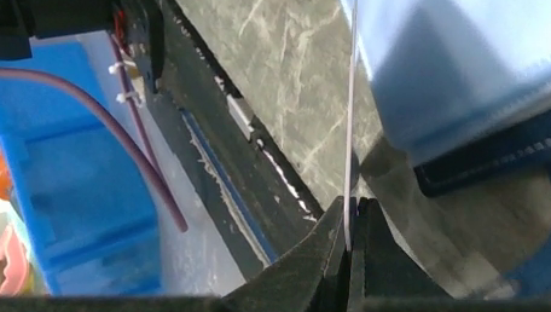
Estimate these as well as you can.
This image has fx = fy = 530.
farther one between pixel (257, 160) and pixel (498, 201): Pixel (257, 160)
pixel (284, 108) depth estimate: 230 millimeters
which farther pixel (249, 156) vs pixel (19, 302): Pixel (249, 156)
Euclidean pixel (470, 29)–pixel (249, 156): 192 millimeters
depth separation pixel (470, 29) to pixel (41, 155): 501 millimeters
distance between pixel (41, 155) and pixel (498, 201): 560 millimeters
